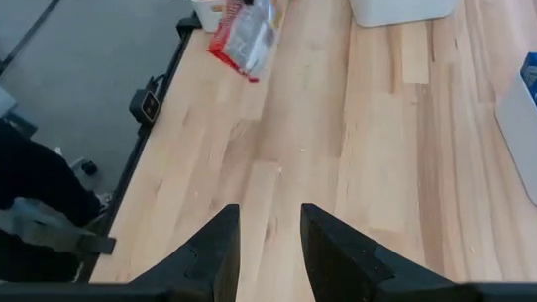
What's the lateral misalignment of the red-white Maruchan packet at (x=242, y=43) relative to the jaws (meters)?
0.012 left
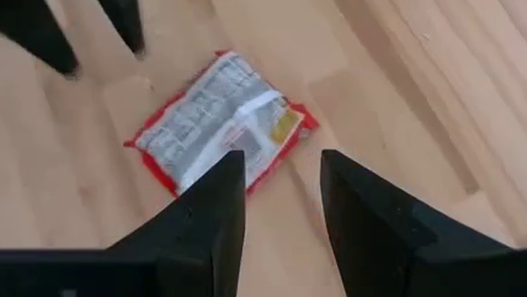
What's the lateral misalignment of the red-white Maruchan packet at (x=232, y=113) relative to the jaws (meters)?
0.027 left
